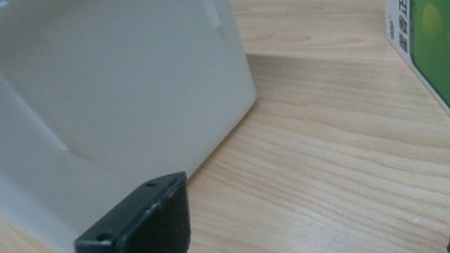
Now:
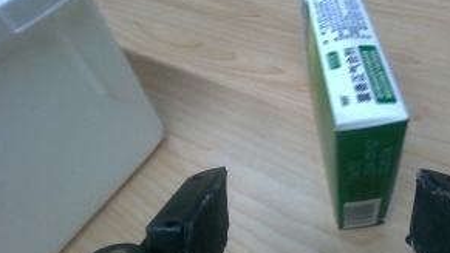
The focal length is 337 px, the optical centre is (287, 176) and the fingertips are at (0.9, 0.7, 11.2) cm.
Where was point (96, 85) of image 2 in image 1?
[212, 14]
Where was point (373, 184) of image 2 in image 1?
out of view
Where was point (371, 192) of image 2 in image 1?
out of view
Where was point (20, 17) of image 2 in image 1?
out of view
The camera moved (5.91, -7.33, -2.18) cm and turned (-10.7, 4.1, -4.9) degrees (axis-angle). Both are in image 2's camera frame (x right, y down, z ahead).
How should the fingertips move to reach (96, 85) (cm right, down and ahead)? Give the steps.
Same point in image 1: (212, 14)
Lens distortion: small
With the camera's turn undone = (212, 14) rotated by (10.7, -4.1, 4.9) degrees = (194, -85)
Shift in y = -85 − 85 = -170 px
Pixels from centre = -85 − 176 = -261 px
Depth = (focal length × move down − pixels from centre × move ahead) ÷ shift = (337 × (-7.33) − (-261) × (-2.18)) ÷ (-170) = (-2470.21 − 568.98) ÷ (-170) = -3039.19 ÷ (-170) = 17.9 cm
Right of the camera = (x − centre x) × depth ÷ focal length = (96 − 287) × 17.9 ÷ 337 = -10.1 cm
Down from the camera = (y − centre y) × depth ÷ focal length = (85 − 176) × 17.9 ÷ 337 = -4.8 cm
Offset = (right, down, depth) − fingertips = (-10.1, -4.8, 17.9) − (0.9, 0.7, 11.2) = (-11.0, -5.5, 6.7) cm
Would closing now pinch that exact spot? no
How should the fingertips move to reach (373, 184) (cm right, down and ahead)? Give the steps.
Same point in image 1: out of view, so can't triangulate
Depth by eye ≈ 16.0 cm
Right of the camera = (x − centre x) × depth ÷ focal length = (373 − 287) × 16.0 ÷ 337 = 4.1 cm
Down from the camera = (y − centre y) × depth ÷ focal length = (184 − 176) × 16.0 ÷ 337 = 0.4 cm
Offset = (right, down, depth) − fingertips = (4.1, 0.4, 16.0) − (0.9, 0.7, 11.2) = (3.2, -0.3, 4.8) cm
Would closing now pinch that exact spot? no
